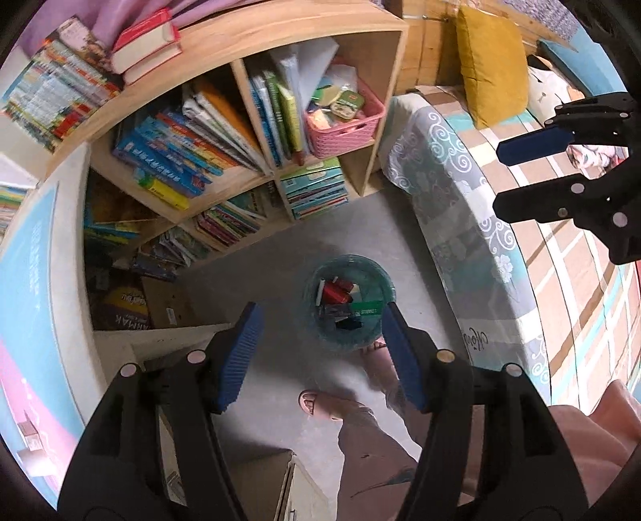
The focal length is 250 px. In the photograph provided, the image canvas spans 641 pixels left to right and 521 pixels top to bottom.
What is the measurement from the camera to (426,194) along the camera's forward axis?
2.187 feet

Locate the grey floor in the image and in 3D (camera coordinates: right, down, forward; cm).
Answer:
(280, 261), at (-15.3, 3.9, 92.7)

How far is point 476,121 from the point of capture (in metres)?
0.521

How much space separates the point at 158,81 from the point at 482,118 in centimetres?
75.3

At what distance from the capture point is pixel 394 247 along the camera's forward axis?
36.62 inches

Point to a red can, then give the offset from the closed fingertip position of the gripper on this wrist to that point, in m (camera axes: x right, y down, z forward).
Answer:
(334,290), offset (0.045, 0.090, 0.644)

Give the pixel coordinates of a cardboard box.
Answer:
(168, 302)

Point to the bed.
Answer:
(521, 240)

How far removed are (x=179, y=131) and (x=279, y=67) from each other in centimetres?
23.7

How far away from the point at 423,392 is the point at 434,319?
920 millimetres

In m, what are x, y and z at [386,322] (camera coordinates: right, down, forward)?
(0.031, 0.034, 0.111)

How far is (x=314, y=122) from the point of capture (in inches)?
19.47

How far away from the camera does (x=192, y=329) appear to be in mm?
572

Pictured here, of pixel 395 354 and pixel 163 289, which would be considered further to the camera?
pixel 163 289

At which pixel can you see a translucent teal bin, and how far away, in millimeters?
(349,306), 742 millimeters

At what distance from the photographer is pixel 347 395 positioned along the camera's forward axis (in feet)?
2.619

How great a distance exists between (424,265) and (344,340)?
1.567 feet

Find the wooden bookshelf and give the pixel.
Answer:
[313, 36]

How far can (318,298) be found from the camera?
775mm

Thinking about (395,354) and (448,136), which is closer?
(395,354)

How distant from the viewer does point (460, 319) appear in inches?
27.68

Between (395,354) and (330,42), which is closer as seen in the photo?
(395,354)

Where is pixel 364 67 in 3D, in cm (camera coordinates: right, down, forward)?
(10.3, -42.7, 45.3)
